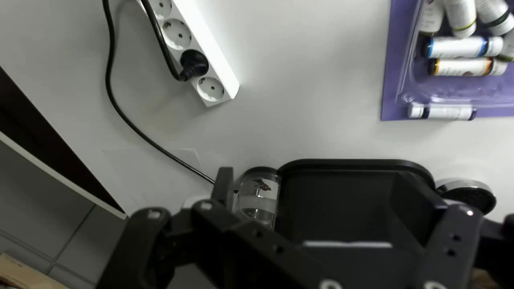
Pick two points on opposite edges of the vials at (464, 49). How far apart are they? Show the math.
Physical size ~ 2.2 cm
Edge pixels: (464, 38), (464, 58)
Size in the image = 58 - 38 = 20 px
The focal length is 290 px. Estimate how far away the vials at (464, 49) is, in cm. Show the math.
Distance from the camera = focal length * physical size / size in the image = 290 * 2.2 / 20 = 31.9 cm
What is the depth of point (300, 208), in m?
0.47
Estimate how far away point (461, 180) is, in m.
0.48
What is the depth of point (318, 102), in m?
0.44
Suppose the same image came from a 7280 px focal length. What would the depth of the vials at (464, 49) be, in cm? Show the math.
Distance from the camera = focal length * physical size / size in the image = 7280 * 2.2 / 20 = 800.8 cm
